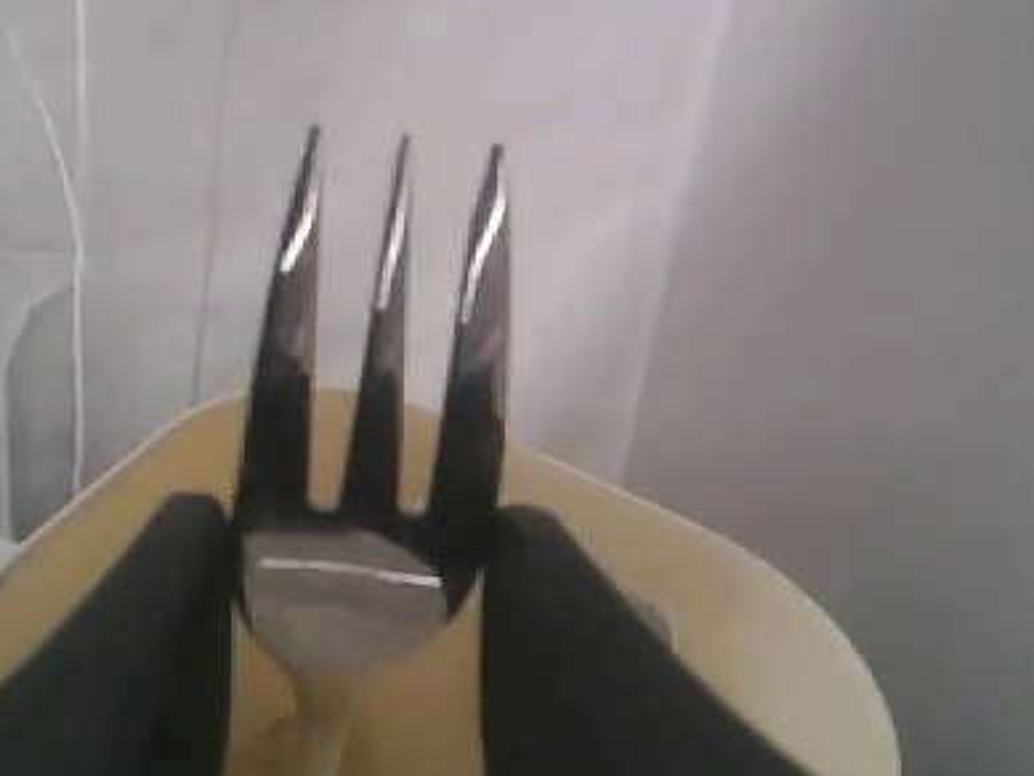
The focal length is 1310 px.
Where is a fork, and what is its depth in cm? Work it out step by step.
Pixel: (352, 583)
Edges: (234, 519), (485, 552)
Apparent size = √((485 − 234)² + (552 − 519)²) = 253 px
Actual size ≈ 2.2 cm
Depth = focal length × actual size / apparent size = 1310 × 2.2 / 253 = 11.4 cm
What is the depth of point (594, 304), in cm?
42.5
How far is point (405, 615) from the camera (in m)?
0.11
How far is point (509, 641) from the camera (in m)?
0.10
